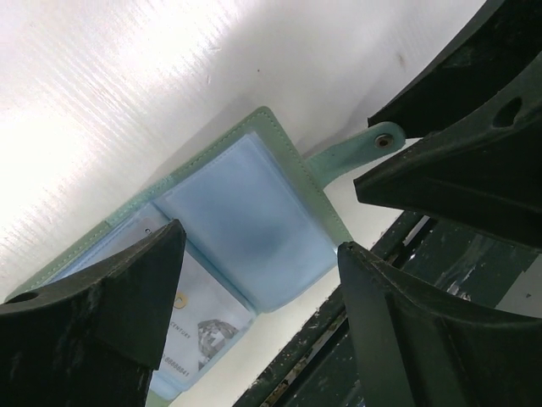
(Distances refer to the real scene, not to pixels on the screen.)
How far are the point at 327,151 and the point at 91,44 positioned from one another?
0.413ft

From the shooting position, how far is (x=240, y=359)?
0.211 metres

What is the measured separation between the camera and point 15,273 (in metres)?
0.154

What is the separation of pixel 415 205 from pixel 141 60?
0.476 feet

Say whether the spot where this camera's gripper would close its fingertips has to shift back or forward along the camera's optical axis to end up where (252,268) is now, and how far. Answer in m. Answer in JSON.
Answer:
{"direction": "forward", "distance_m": 0.034}

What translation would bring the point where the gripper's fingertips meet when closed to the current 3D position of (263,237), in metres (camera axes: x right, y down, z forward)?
(0.001, -0.002, 0.030)

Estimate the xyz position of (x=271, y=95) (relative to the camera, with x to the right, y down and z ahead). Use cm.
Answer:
(-0.1, -6.4, 18.9)

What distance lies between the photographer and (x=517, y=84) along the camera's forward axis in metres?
0.095

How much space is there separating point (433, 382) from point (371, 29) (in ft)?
0.679

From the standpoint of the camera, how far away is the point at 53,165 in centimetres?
15.3

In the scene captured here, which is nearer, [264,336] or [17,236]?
[17,236]

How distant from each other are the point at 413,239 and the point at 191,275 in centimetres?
17.7

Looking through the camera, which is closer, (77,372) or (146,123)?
(77,372)

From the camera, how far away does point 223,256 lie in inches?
7.13

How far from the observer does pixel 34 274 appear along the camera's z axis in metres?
0.157

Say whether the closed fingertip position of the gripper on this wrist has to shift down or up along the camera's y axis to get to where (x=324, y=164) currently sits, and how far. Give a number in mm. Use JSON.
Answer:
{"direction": "up", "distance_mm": 43}

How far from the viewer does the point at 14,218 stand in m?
0.150

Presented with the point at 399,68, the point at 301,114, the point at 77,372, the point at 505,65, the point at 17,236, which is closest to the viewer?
the point at 77,372

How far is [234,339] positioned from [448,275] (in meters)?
0.194

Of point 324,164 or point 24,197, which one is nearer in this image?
point 24,197

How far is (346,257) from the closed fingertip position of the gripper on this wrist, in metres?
0.039

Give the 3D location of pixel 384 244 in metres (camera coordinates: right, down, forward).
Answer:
(0.084, 0.028, 0.248)

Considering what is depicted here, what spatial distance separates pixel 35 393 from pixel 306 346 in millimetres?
197

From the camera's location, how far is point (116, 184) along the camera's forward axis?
16.5 cm

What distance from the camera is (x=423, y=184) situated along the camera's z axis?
132 mm

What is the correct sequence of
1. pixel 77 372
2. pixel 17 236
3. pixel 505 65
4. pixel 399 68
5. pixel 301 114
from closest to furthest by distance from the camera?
pixel 77 372 < pixel 505 65 < pixel 17 236 < pixel 301 114 < pixel 399 68

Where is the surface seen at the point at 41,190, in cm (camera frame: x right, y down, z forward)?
(-10.8, -0.8, 15.3)
